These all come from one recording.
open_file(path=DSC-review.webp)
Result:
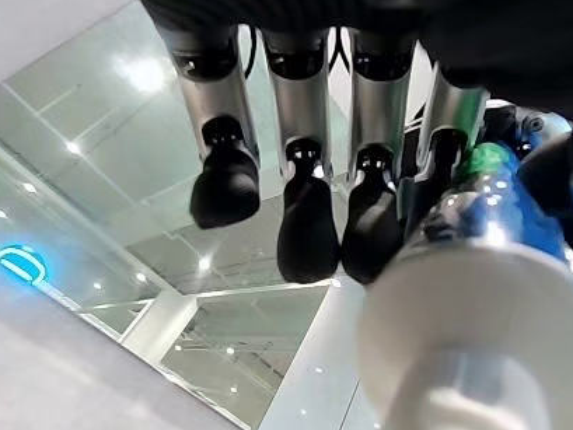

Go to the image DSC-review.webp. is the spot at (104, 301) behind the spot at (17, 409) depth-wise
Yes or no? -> Yes
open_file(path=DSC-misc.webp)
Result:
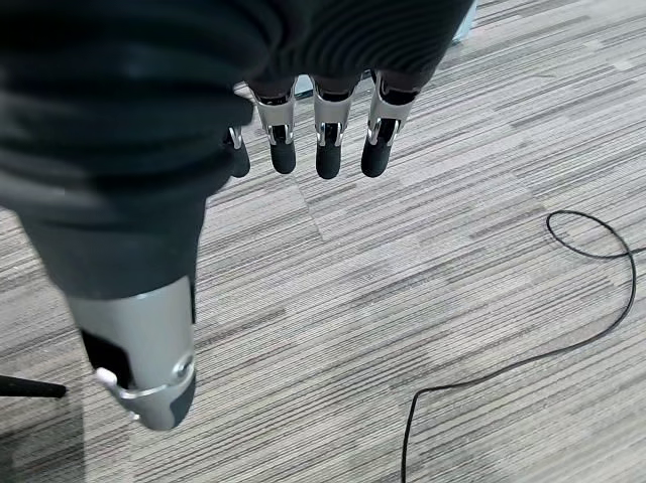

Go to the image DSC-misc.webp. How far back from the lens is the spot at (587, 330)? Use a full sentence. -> From the look of it, the spot at (587, 330) is 54.5 centimeters from the camera.
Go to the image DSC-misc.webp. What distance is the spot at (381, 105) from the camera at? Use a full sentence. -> Measured from the camera, the spot at (381, 105) is 13.6 centimeters away.
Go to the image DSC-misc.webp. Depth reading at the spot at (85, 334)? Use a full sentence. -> The spot at (85, 334) has a depth from the camera of 6.3 centimeters.
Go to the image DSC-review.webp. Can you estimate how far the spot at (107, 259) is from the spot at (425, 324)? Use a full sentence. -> Going straight from the spot at (425, 324) to the spot at (107, 259) covers 55.7 centimeters.
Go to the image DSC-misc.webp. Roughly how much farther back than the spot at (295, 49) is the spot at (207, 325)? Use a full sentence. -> With the spot at (295, 49) set to zero depth, the spot at (207, 325) sits at 55.8 centimeters.
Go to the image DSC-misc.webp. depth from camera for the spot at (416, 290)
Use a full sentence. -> The estimated depth of the spot at (416, 290) from the camera is 61.2 centimeters.
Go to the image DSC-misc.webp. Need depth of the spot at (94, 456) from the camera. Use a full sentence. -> Along the camera's viewing axis, the spot at (94, 456) is 55.7 centimeters out.
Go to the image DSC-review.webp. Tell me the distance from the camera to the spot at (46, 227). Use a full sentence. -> From the lens, the spot at (46, 227) is about 54.8 centimeters away.
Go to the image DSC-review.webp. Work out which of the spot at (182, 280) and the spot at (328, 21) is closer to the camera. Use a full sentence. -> Looking at the spot at (182, 280) and the spot at (328, 21), what sits nearer the lens is the spot at (328, 21).
